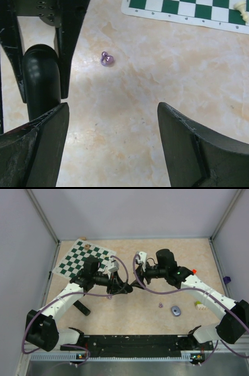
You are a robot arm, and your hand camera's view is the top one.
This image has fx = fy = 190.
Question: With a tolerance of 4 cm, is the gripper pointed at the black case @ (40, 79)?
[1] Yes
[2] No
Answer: [2]

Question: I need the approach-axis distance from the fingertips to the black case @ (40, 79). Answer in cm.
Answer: 0.5 cm

